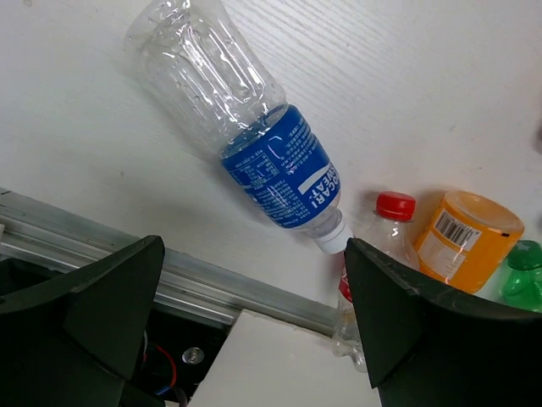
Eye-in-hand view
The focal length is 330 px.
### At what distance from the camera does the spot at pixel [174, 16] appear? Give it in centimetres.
About 22.7 centimetres from the camera.

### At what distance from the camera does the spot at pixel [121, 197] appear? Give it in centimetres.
About 26.1 centimetres from the camera.

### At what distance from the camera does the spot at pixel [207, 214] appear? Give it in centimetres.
About 27.8 centimetres from the camera.

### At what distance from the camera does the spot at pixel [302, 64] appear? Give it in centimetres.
About 25.2 centimetres from the camera.

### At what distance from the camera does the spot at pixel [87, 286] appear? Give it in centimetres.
About 8.9 centimetres from the camera.

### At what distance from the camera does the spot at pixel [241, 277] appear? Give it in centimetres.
About 30.8 centimetres from the camera.

